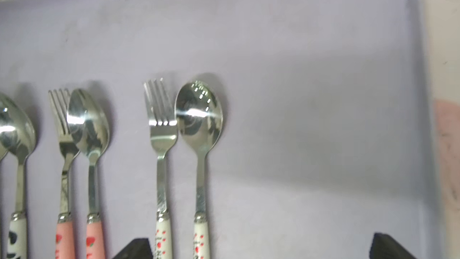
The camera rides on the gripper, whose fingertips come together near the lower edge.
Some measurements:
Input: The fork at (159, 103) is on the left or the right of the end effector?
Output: left
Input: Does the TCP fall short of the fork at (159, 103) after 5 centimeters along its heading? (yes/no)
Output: yes
